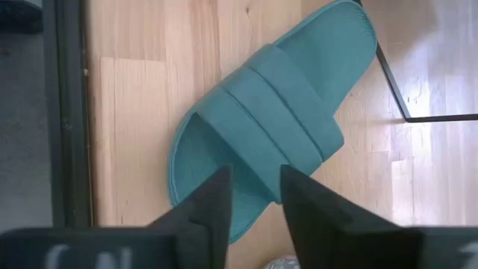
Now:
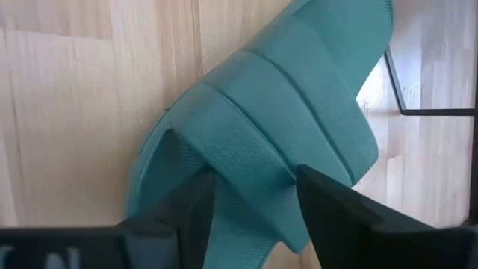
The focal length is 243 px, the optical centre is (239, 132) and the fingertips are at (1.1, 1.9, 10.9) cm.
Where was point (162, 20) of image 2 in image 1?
[195, 49]
